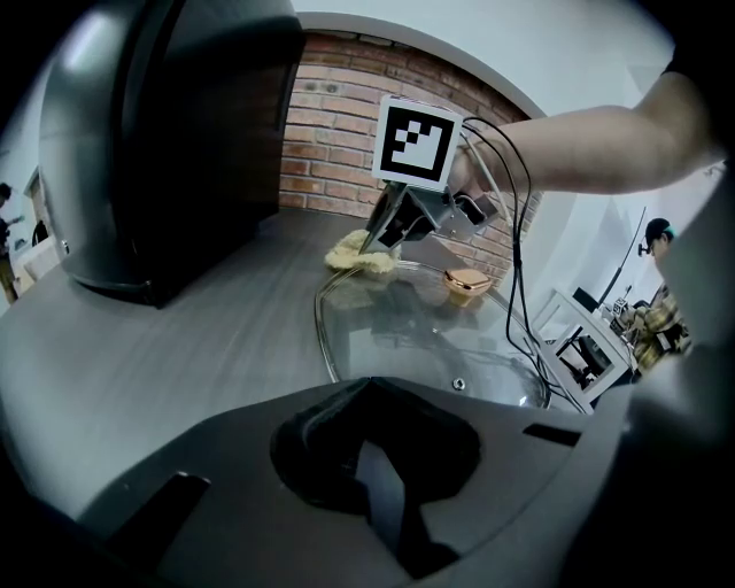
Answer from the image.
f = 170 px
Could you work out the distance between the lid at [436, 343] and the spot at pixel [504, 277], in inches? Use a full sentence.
Going straight from the lid at [436, 343] to the spot at pixel [504, 277] covers 39.8 inches.
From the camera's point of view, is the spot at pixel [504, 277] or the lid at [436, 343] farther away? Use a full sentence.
Seen from the camera, of the lid at [436, 343] and the spot at pixel [504, 277] the further one is the spot at pixel [504, 277].
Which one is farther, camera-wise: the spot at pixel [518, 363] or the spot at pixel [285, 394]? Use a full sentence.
Of the spot at pixel [518, 363] and the spot at pixel [285, 394], the more remote from the camera is the spot at pixel [518, 363].
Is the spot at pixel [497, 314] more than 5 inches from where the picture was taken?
Yes
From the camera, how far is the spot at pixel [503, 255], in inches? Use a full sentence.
The spot at pixel [503, 255] is at a depth of 30.8 inches.
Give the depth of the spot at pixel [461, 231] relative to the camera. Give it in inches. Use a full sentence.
From where the picture was taken, the spot at pixel [461, 231] is about 7.3 inches away.
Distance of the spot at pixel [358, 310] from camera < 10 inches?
Yes
